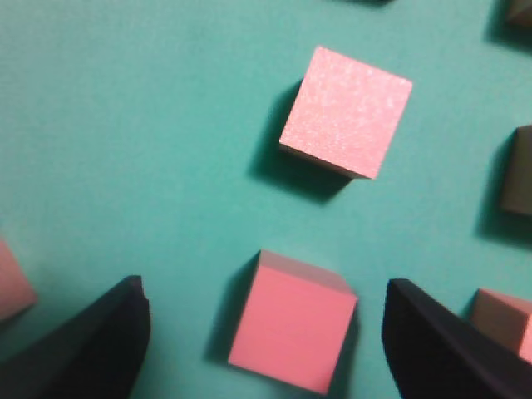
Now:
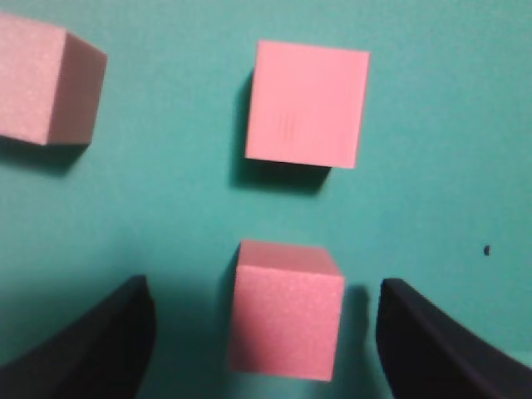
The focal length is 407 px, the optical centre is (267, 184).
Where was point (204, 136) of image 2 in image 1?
[457, 179]
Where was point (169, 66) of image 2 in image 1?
[434, 113]
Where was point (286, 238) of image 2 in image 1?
[519, 285]
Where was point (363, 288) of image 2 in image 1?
out of view
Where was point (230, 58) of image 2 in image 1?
[491, 113]
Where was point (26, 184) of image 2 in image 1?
[289, 200]
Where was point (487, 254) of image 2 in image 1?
out of view
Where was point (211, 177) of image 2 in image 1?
[457, 217]
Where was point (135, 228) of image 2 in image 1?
[380, 254]
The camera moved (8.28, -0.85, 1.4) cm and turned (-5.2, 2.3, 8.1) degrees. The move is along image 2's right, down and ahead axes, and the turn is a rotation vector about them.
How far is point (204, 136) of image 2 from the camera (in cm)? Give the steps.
Match in image 1: (457, 179)
Lens distortion: small
With the camera's turn undone = (457, 179) rotated by (5.2, -2.3, -8.1) degrees = (434, 117)
Disparity in x = 434 - 204 = 230 px
Pixels from centre = 434 - 267 = 167 px
Depth = (focal length × move right - pixels from centre × move ahead) / disparity = (407 × 8.28 - 167 × 1.4) / 230 = (3369.96 - 233.8) / 230 = 3136.16 / 230 = 13.6 cm
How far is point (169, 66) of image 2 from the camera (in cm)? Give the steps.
Match in image 1: (434, 113)
Lens distortion: small
With the camera's turn undone = (434, 113) rotated by (5.2, -2.3, -8.1) degrees = (404, 54)
Disparity in x = 404 - 169 = 235 px
Pixels from centre = 404 - 267 = 137 px
Depth = (focal length × move right - pixels from centre × move ahead) / disparity = (407 × 8.28 - 137 × 1.4) / 235 = (3369.96 - 191.8) / 235 = 3178.16 / 235 = 13.5 cm
